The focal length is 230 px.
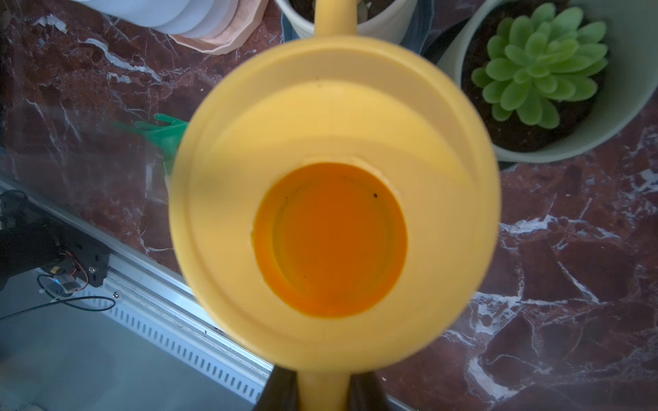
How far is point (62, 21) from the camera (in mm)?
293

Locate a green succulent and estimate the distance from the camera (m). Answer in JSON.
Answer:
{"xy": [537, 60], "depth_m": 0.133}

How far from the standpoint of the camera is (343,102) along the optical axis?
6.2 cm

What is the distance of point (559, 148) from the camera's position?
143 mm

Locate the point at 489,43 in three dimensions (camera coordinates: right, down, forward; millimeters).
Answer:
(105, -95, 144)

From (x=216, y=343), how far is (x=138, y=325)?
0.141 meters

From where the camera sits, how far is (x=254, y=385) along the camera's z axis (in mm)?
352

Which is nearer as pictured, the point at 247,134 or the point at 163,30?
the point at 247,134

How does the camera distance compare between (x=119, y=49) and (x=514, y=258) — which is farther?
(x=119, y=49)

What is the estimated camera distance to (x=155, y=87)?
28.6 centimetres

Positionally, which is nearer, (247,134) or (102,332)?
(247,134)

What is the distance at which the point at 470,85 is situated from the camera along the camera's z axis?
0.518 feet

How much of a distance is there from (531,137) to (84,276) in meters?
0.579

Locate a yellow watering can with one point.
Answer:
[334, 220]

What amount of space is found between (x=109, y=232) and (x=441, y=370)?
0.499m

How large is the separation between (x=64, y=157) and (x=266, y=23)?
351mm

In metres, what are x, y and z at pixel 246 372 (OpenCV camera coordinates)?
(-0.113, 0.234, 0.351)

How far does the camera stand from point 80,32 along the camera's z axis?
29.1 centimetres

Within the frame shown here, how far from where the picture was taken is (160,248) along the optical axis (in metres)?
0.337
